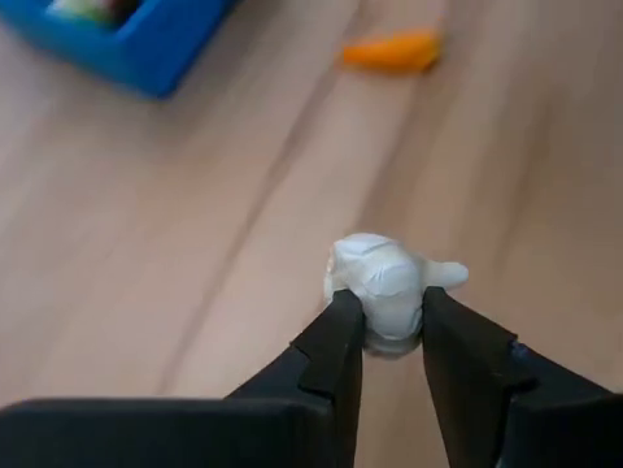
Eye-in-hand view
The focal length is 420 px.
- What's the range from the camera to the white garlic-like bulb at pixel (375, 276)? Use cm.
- 10 centimeters
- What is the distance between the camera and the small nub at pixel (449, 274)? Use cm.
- 12 centimeters
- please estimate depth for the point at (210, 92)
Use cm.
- 22 centimeters
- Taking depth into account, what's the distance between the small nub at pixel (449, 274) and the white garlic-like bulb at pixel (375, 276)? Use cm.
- 3 centimeters
